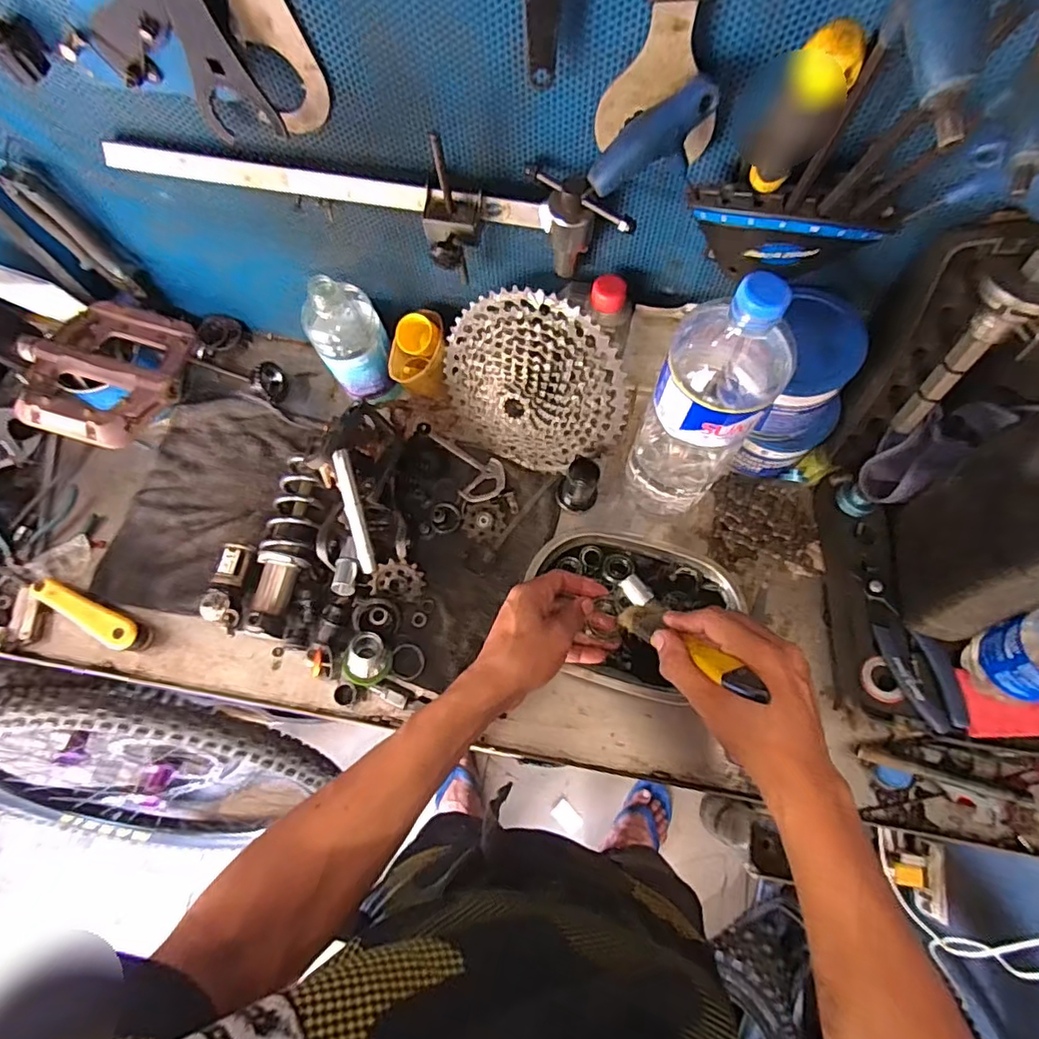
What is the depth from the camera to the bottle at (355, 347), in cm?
61.5
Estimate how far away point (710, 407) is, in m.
0.46
